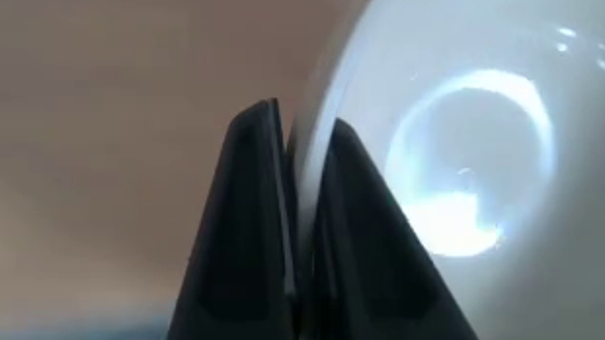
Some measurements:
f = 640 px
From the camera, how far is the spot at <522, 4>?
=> Along the camera's viewing axis, the spot at <522, 4> is 6.7 inches out.
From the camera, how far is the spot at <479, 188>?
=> Along the camera's viewing axis, the spot at <479, 188> is 7.6 inches out.
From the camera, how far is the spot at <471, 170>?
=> Along the camera's viewing axis, the spot at <471, 170> is 7.6 inches out.
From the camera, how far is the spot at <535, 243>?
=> Along the camera's viewing axis, the spot at <535, 243> is 7.9 inches out.
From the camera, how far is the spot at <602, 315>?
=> Along the camera's viewing axis, the spot at <602, 315> is 7.6 inches out.
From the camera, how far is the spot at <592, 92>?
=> Along the camera's viewing axis, the spot at <592, 92> is 7.5 inches out.
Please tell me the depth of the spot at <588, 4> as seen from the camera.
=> From where the picture was taken, the spot at <588, 4> is about 6.9 inches away.
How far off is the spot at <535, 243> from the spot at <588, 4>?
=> Straight-line distance, the spot at <588, 4> to the spot at <535, 243>: 2.8 inches.
